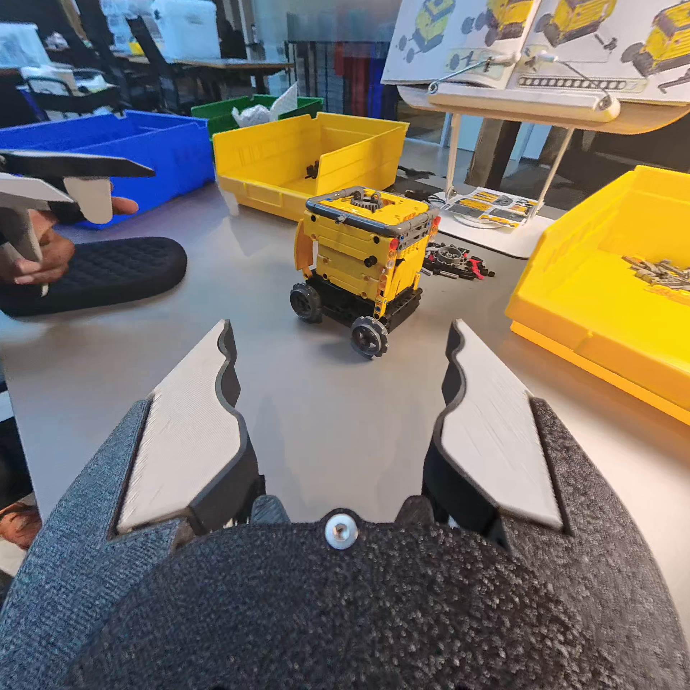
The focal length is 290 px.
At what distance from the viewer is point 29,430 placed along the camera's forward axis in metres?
0.215

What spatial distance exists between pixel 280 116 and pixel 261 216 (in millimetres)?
271

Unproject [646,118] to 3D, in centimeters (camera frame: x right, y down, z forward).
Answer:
(30.7, -23.1, 29.5)

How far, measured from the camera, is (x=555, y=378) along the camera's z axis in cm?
25.5

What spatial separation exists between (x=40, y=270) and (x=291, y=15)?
603.6cm

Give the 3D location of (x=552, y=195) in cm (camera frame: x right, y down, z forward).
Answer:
(128.9, -93.0, 179.8)

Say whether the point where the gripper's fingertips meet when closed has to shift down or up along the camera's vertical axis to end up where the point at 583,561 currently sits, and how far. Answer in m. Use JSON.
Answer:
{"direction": "down", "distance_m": 0.053}

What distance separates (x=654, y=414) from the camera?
0.231 m

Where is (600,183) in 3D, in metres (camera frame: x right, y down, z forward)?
(1.418, -0.897, 1.607)

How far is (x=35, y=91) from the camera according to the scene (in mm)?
1511

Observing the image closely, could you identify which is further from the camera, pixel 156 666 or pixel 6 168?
pixel 6 168

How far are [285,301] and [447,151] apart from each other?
4.165m

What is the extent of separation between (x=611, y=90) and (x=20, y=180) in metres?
0.516

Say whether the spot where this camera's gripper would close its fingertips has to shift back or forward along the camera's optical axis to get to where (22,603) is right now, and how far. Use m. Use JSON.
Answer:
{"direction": "back", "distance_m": 0.105}

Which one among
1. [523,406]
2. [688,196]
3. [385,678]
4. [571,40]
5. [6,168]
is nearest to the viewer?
[385,678]

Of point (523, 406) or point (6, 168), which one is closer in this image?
point (523, 406)

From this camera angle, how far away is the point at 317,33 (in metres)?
4.035

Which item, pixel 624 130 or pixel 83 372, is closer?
pixel 83 372

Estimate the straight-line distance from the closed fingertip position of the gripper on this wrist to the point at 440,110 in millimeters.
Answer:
408

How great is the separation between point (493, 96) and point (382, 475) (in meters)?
0.429

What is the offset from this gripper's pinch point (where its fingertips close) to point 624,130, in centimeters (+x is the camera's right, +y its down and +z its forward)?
(29.7, -21.3, 15.6)

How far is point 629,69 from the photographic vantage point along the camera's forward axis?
11.30 inches

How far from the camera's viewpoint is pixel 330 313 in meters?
0.307

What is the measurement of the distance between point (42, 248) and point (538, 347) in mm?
477

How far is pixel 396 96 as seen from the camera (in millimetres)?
4135

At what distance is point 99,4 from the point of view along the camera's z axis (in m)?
3.781

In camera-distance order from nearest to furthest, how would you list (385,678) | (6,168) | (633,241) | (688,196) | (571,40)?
(385,678)
(6,168)
(571,40)
(688,196)
(633,241)
